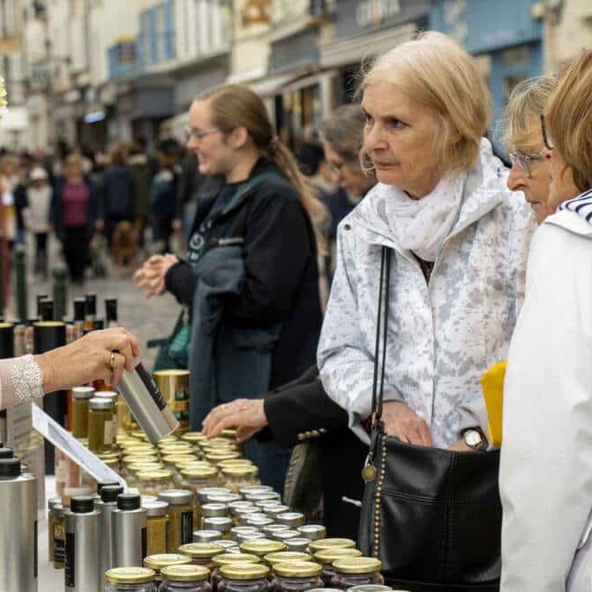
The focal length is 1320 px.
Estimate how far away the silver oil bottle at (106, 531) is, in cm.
273.0
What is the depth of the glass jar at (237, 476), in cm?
335.0
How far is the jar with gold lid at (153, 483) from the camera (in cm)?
319.9
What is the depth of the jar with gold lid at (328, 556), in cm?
255.7
